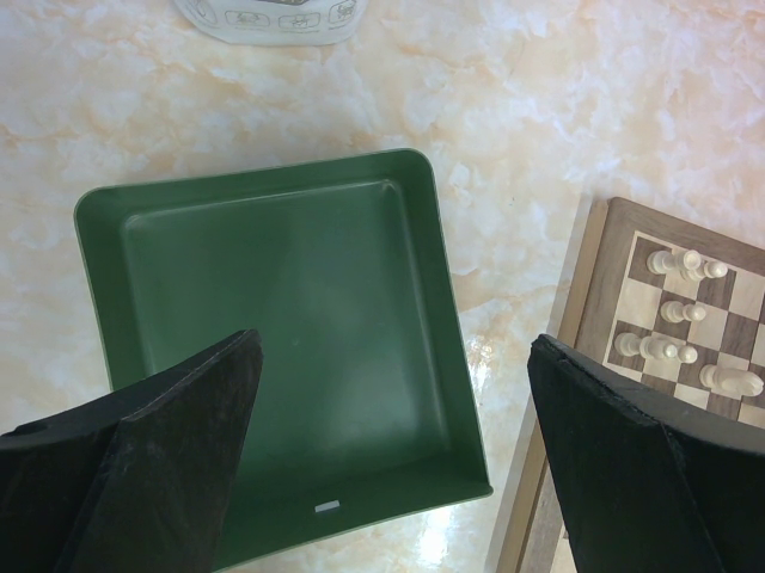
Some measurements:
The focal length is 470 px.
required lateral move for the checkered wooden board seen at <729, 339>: Right
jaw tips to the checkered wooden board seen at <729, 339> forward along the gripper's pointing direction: 11.1 centimeters
